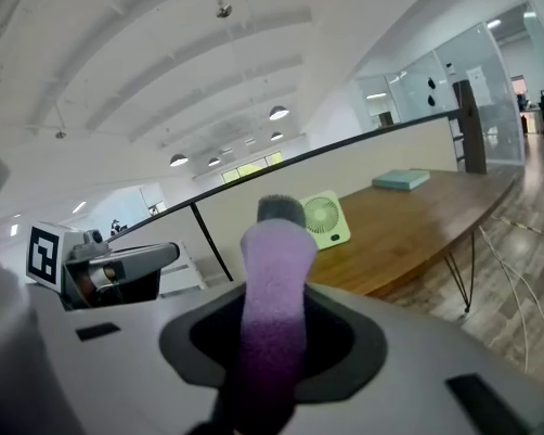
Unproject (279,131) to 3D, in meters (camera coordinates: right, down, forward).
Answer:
(0.245, -3.138, 5.495)

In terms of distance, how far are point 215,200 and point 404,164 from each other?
44.13 inches

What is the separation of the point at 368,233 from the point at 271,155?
226.42 inches

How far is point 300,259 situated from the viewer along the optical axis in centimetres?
10.1

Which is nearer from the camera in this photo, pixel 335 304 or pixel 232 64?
pixel 335 304

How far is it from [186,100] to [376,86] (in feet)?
15.34

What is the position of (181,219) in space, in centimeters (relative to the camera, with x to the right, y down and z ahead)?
(-51.4, 1.9, 87.1)

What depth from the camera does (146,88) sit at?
7.452 feet

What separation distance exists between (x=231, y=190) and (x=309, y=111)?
524.2 centimetres

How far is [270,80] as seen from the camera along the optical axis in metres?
3.57

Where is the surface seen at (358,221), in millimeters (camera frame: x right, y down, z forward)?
(301, 19, 532)

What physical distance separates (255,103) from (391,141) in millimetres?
4920

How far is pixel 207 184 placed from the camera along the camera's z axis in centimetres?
583.6

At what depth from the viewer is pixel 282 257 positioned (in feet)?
0.33

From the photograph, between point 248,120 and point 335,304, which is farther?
point 248,120

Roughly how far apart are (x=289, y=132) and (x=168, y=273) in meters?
5.99

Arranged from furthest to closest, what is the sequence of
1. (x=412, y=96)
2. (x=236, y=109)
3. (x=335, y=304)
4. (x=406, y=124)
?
(x=236, y=109), (x=412, y=96), (x=406, y=124), (x=335, y=304)

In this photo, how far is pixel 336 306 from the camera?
2.78 inches

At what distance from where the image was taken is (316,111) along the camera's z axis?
421.8cm

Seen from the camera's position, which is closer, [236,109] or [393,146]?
[393,146]

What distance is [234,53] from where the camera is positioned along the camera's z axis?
236.8 cm

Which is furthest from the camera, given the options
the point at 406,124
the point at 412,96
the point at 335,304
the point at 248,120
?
the point at 248,120

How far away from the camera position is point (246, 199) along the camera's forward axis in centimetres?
83.6
